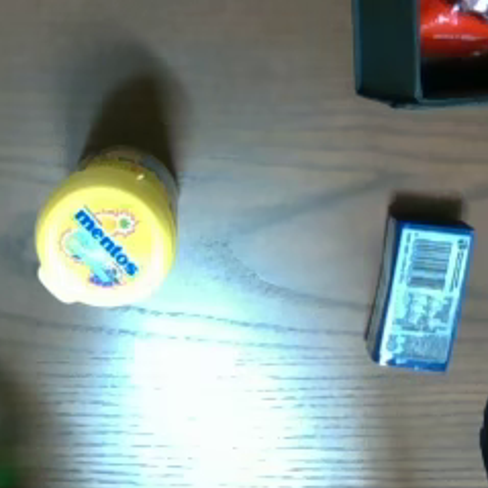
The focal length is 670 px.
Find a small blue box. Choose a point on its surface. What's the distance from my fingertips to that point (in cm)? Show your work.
Where the fingertips would meet: pixel (166, 398), depth ≈ 9.5 cm
Small blue box: pixel (427, 248), depth ≈ 32.8 cm
Forward = object depth − fingertip depth = 32.8 − 9.5 = 23.3 cm
Right of the fingertips ≈ 12.7 cm
Down from the fingertips ≈ 0.8 cm
Straight-line distance = √(forward² + right² + down²) = √(23.3² + 12.7² + 0.8²) = 26.5 cm
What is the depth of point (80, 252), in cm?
25.8
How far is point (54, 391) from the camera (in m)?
0.369
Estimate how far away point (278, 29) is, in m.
0.334
